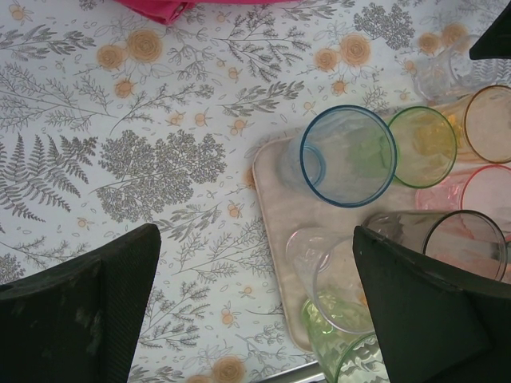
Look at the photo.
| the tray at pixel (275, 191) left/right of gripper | Right. |
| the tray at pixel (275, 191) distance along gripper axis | 0.17 metres. |
